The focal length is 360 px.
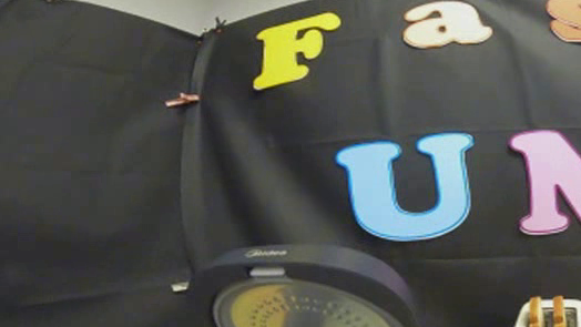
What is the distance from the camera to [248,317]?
0.332 m

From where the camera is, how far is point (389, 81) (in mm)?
875

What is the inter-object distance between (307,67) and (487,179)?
2.060 ft

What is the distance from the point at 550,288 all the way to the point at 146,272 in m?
1.144

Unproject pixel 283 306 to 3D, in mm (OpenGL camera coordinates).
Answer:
(-14, -153, -316)

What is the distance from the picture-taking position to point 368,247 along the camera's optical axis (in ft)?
2.778

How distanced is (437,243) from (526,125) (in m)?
0.390

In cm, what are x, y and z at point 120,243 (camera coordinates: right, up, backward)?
(-54.2, -23.9, -98.0)

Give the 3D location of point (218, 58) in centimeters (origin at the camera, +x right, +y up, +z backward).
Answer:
(-28.5, 43.7, -124.7)

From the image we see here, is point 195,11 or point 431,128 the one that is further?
point 195,11

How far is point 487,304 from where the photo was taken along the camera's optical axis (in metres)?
0.671

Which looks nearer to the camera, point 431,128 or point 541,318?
point 541,318

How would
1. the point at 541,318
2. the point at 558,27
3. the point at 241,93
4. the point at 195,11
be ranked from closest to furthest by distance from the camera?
1. the point at 541,318
2. the point at 558,27
3. the point at 241,93
4. the point at 195,11

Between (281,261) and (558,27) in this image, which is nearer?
(281,261)

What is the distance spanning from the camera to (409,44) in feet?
2.849

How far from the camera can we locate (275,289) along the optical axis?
0.304 meters

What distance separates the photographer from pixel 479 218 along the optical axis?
0.715 m

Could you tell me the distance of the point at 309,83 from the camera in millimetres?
1013

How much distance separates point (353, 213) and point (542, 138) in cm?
51.5

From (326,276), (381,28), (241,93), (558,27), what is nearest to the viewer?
(326,276)

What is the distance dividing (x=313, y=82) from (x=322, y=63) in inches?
2.70

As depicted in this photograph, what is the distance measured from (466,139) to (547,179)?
22.0 centimetres

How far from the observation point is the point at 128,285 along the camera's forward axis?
3.153ft
